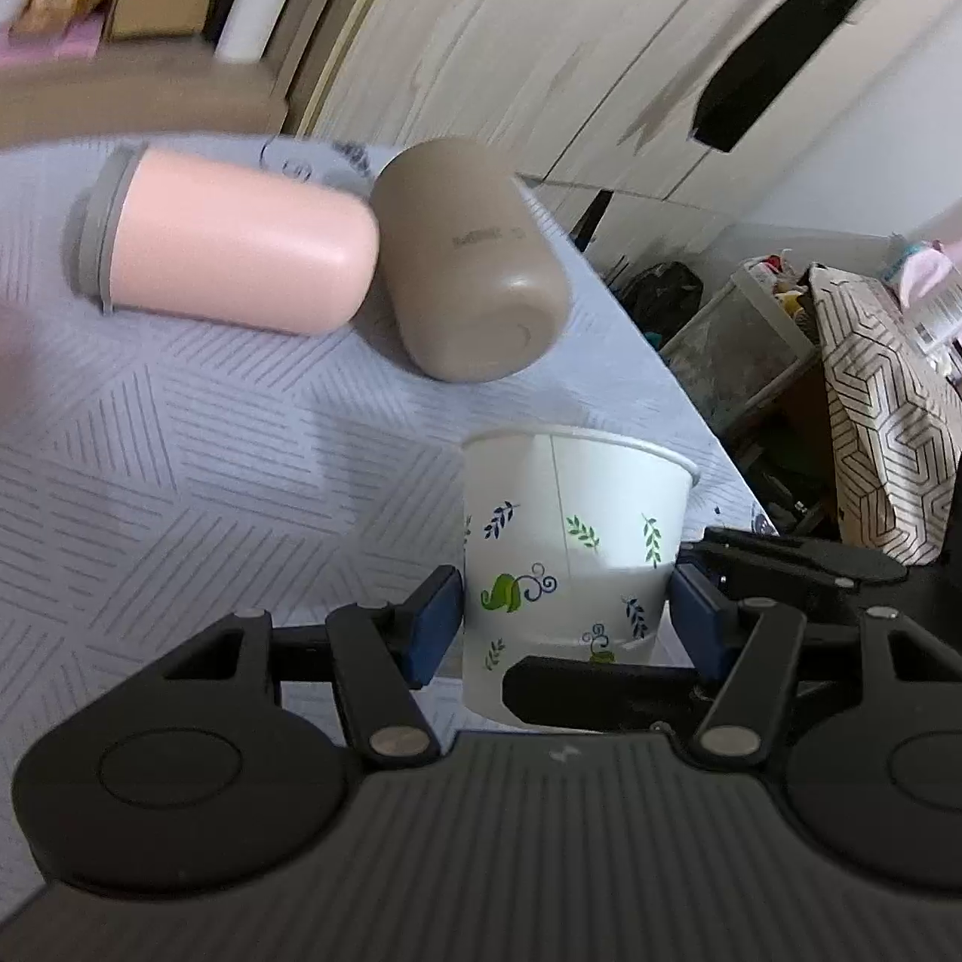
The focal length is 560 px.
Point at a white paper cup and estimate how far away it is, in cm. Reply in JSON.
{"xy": [569, 554], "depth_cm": 12.4}
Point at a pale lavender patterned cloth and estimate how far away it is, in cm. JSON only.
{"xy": [177, 448], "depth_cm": 15.6}
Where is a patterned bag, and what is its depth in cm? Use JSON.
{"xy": [886, 417], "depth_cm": 60.6}
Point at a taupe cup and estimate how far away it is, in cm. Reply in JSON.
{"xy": [471, 261], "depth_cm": 19.9}
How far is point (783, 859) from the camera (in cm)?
4.0
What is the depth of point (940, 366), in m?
0.750
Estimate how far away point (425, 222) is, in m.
0.209
